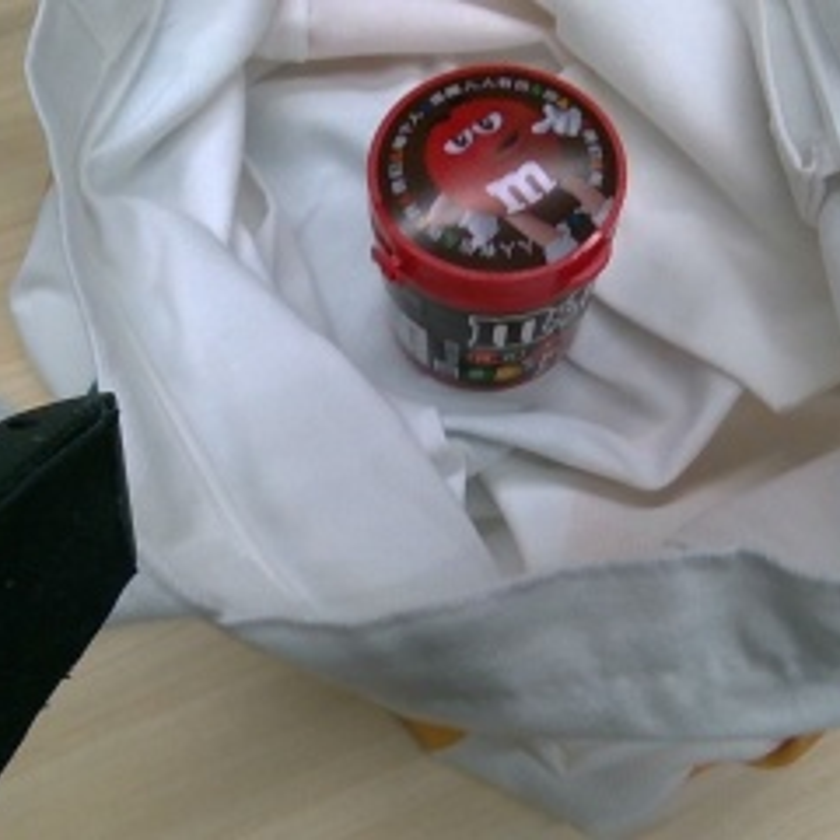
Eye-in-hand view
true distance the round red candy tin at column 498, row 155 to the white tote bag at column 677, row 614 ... 11.5 cm
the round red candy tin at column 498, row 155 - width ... 5.7 cm
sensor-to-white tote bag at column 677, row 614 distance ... 13.1 cm
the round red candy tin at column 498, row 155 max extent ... 8.8 cm
